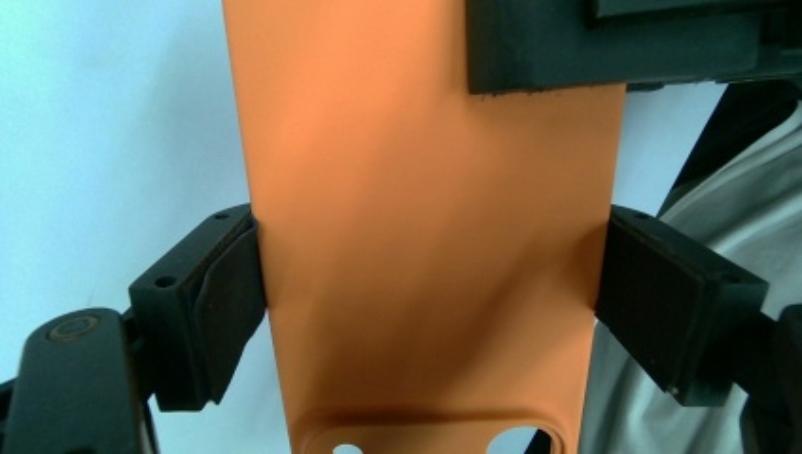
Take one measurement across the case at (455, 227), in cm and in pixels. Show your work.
Physical size ≈ 6.8 cm
Opposite edges: (260, 227), (606, 227)
Size in the image = 606 − 260 = 346 px
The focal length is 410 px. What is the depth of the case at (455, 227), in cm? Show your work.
Depth = focal length × physical size / size in the image = 410 × 6.8 / 346 = 8.1 cm
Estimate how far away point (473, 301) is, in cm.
8.5
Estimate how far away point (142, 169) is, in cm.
13.7
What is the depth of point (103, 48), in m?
0.127
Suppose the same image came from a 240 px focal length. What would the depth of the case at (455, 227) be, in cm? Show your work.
Depth = focal length × physical size / size in the image = 240 × 6.8 / 346 = 4.7 cm
